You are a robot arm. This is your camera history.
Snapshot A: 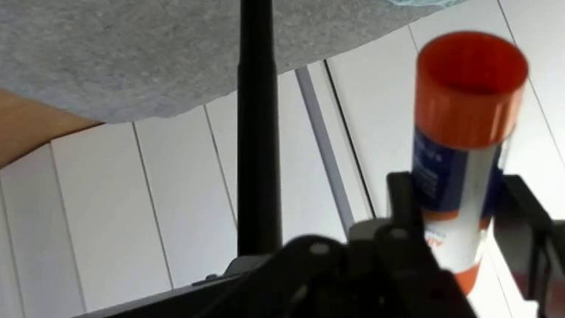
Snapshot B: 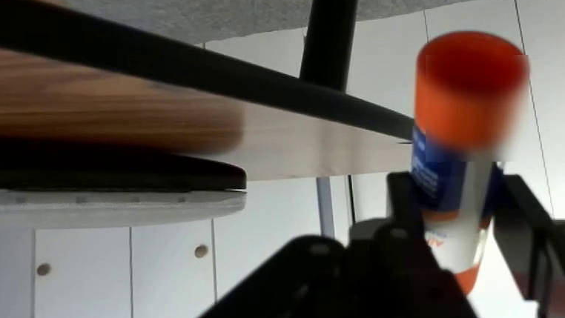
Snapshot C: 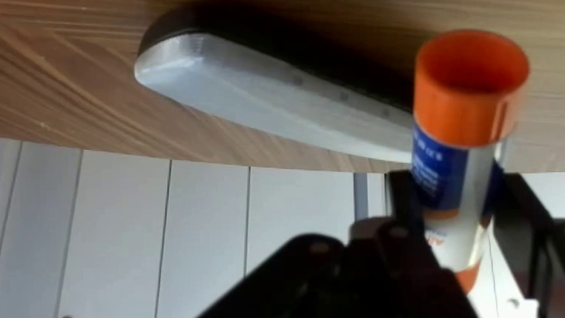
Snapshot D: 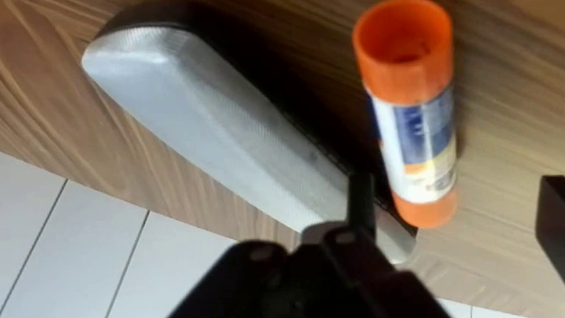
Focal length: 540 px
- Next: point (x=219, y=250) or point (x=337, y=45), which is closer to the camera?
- point (x=337, y=45)
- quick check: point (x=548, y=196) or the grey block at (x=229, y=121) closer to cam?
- point (x=548, y=196)
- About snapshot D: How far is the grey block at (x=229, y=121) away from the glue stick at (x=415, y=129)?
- 0.06m
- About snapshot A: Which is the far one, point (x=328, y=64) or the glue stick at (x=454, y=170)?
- point (x=328, y=64)
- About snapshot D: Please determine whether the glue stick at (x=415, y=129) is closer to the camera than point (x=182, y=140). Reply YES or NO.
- YES
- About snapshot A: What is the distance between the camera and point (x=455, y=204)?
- 0.14m
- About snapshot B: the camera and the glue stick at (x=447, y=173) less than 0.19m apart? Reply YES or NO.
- YES
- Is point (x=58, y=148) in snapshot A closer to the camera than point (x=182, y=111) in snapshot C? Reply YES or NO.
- NO
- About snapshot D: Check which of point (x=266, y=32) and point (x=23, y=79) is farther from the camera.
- point (x=23, y=79)
